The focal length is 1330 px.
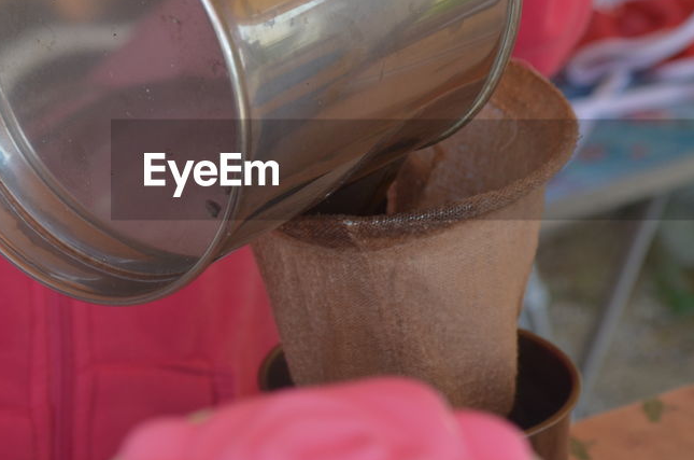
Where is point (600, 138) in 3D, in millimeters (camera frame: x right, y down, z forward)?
(299, -108, 1564)

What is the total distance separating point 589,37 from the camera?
5.39 feet

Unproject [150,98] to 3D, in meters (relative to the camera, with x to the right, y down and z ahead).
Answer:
(-0.08, -0.05, 0.54)

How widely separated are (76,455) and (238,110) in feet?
1.51

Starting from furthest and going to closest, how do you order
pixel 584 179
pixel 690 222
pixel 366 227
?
pixel 690 222, pixel 584 179, pixel 366 227

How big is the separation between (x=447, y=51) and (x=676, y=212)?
228 centimetres

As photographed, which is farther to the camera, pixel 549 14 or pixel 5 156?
pixel 549 14

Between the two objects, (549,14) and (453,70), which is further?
(549,14)

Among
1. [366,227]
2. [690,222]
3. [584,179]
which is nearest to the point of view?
[366,227]

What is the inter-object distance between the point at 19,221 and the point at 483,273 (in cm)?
20

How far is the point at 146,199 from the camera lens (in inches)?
22.1

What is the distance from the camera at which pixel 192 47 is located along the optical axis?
0.52 meters

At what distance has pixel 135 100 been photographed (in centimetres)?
55

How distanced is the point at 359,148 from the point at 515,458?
0.18m

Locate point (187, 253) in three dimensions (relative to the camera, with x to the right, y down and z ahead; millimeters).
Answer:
(-67, 10, 554)

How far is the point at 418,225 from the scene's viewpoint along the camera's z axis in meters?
0.52

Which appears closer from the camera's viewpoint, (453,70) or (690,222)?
(453,70)

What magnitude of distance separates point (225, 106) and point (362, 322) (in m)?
0.10

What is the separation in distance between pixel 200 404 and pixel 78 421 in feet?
0.27

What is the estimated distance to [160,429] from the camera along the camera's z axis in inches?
13.9

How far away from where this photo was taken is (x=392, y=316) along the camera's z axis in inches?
21.1

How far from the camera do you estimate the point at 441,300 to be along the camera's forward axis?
537mm

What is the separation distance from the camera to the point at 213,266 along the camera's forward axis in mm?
857
